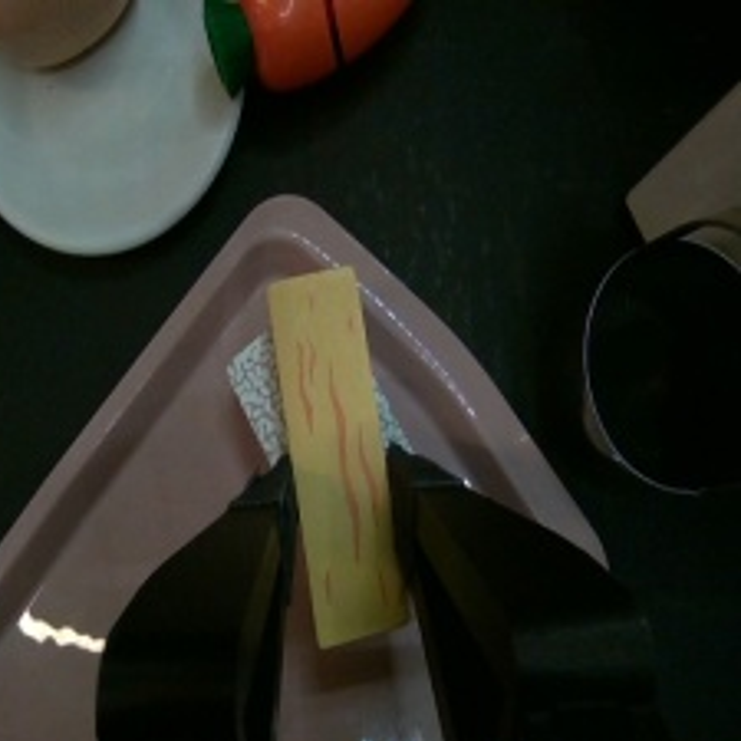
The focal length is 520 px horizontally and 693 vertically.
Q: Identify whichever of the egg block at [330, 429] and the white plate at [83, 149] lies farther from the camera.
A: the white plate
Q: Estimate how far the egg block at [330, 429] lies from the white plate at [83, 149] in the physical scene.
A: 12 cm
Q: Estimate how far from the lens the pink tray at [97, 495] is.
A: 17 cm
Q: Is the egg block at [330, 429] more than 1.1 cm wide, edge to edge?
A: yes
